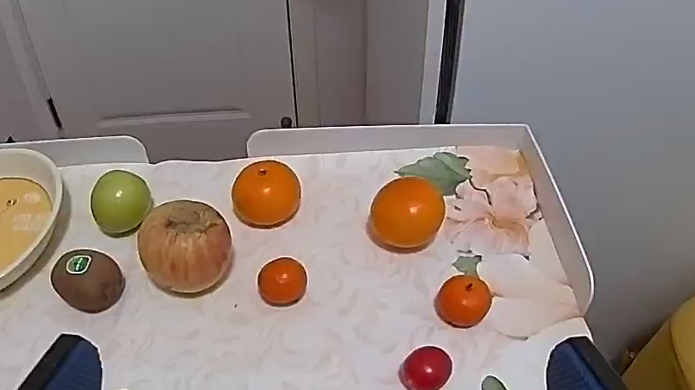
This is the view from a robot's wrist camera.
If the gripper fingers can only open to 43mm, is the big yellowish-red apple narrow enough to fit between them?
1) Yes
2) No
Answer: 2
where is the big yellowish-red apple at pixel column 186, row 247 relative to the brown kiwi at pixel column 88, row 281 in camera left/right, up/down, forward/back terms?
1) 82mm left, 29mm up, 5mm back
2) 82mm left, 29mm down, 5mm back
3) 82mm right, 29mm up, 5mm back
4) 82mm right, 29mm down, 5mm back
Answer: 3
